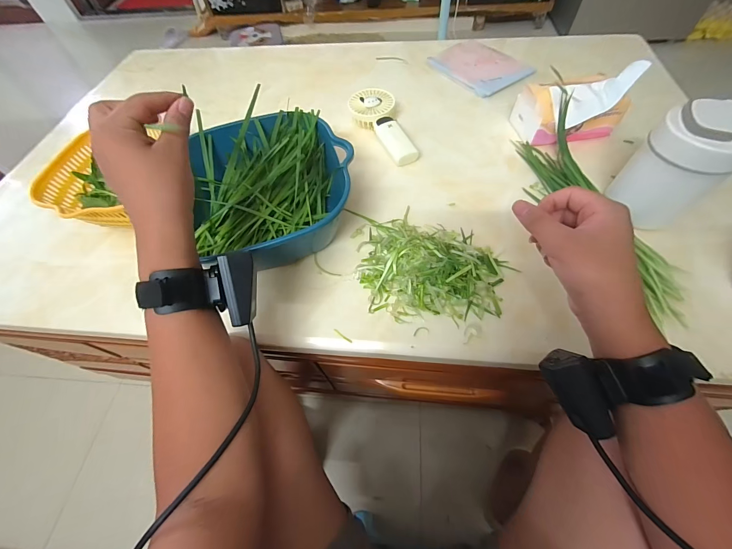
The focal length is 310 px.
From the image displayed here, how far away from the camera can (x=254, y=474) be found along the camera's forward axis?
0.269 meters

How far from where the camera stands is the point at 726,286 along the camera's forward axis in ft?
1.173

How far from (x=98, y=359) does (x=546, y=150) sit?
940 millimetres

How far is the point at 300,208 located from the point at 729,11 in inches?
75.50

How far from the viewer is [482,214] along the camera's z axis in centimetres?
45.4

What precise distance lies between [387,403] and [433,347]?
42.8 cm

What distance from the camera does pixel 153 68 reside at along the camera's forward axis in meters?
0.759

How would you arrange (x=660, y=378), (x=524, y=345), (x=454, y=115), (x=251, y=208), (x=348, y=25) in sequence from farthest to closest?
1. (x=348, y=25)
2. (x=454, y=115)
3. (x=251, y=208)
4. (x=524, y=345)
5. (x=660, y=378)

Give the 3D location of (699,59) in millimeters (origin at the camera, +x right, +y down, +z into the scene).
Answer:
(1297, -837, 1199)

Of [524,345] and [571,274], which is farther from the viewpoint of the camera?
[524,345]

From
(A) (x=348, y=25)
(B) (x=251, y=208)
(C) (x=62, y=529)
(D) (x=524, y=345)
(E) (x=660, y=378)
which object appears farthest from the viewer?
(A) (x=348, y=25)

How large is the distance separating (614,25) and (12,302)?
197.9cm

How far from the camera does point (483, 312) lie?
14.81 inches

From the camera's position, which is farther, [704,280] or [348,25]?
[348,25]

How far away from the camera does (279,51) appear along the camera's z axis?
0.750m

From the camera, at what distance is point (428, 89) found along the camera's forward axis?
24.59 inches

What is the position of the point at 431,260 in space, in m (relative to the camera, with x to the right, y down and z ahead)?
(0.081, -0.017, 0.379)

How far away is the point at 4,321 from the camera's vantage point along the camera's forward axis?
0.428 metres

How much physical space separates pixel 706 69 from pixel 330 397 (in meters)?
1.835

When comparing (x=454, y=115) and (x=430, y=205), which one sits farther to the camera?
(x=454, y=115)

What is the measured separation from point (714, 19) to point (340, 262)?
1824 millimetres

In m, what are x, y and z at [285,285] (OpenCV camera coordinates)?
(-0.109, 0.015, 0.418)

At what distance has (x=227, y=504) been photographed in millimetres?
245
